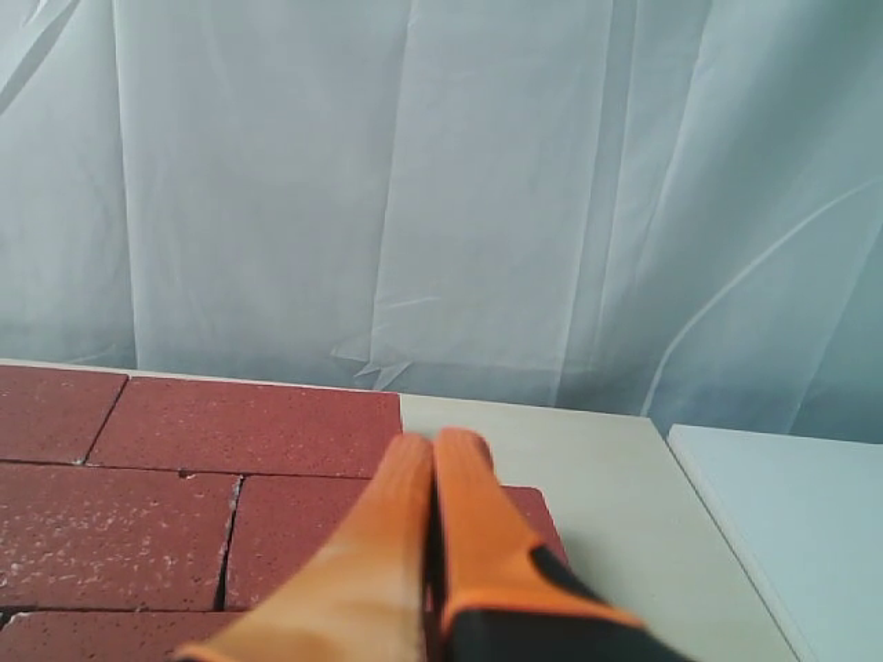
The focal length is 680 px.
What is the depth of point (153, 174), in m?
0.650
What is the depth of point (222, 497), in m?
0.489
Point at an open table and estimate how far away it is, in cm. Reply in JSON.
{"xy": [593, 468], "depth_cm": 67.3}
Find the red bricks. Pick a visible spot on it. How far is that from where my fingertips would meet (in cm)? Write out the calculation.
Where the fingertips would meet: pixel (436, 481), depth ≈ 12.0 cm
Red bricks: pixel (249, 425), depth ≈ 56.0 cm
Ahead = object depth - fingertip depth = 56.0 - 12.0 = 44.0 cm
Right of the fingertips ≈ -15.6 cm
Down from the fingertips ≈ 7.0 cm
Straight-line distance = √(ahead² + right² + down²) = √(44.0² + (-15.6)² + 7.0²) = 47.2 cm
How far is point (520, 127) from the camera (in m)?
0.655
